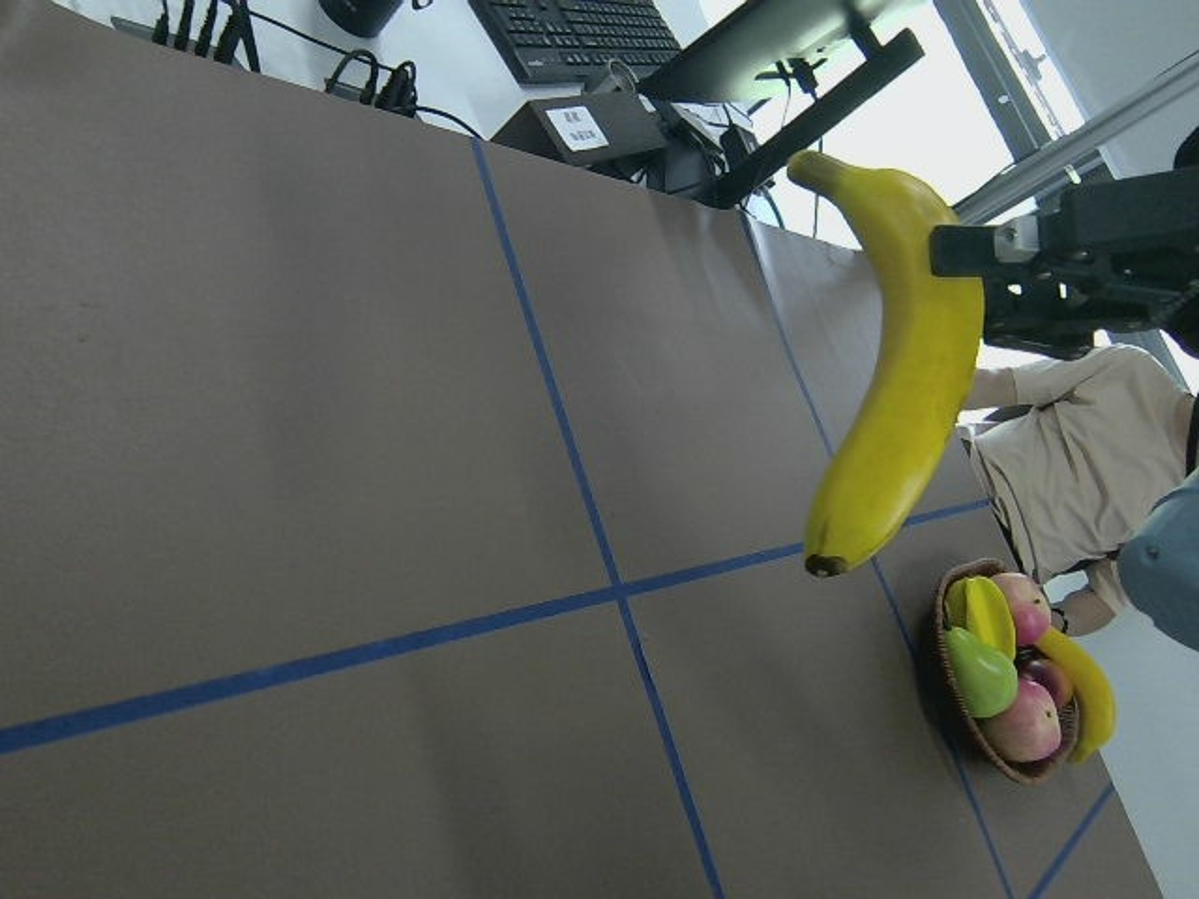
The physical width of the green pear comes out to 57 millimetres.
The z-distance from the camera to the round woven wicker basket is 863 millimetres.
